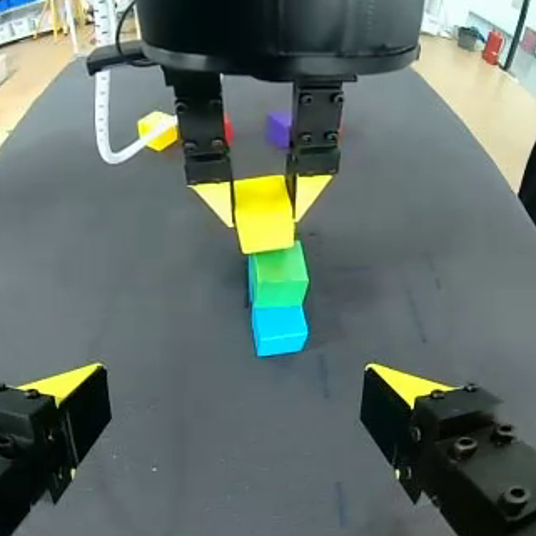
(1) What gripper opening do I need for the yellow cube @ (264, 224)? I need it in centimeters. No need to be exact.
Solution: 3
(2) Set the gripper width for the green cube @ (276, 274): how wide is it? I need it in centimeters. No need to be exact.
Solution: 3
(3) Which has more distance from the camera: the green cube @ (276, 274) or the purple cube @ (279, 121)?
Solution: purple cube
